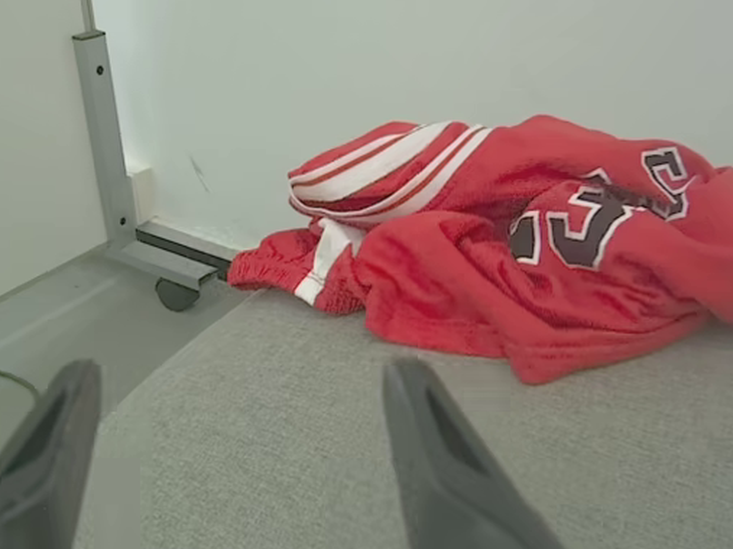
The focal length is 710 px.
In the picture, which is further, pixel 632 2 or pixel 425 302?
pixel 632 2

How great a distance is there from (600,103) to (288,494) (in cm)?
60.1

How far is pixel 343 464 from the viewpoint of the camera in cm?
30.1

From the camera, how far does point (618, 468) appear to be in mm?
301

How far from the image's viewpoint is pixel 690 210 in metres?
0.376

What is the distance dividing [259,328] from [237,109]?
0.628m

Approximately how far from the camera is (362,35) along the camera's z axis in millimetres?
850

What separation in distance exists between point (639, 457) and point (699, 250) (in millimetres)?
98

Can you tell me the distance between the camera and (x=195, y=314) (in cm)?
99.4

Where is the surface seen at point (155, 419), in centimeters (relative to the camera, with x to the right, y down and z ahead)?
(-10.4, 7.2, 33.2)

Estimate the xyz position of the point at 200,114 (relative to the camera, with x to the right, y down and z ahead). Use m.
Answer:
(-0.233, -0.225, 0.991)

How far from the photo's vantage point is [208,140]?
1001 mm

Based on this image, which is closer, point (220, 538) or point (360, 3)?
point (220, 538)

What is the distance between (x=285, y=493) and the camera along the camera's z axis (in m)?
0.290

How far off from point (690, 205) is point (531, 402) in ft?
0.423

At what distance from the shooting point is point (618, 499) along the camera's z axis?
0.289 metres

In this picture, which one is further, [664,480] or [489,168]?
[489,168]

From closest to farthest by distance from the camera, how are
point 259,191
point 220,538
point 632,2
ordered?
point 220,538
point 632,2
point 259,191

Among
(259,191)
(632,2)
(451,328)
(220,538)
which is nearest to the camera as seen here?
(220,538)

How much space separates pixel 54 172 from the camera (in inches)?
36.20

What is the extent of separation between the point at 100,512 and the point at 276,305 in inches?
6.71

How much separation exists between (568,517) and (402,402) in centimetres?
20.8

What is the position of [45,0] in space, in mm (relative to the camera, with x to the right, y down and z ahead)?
(-397, -345, 855)
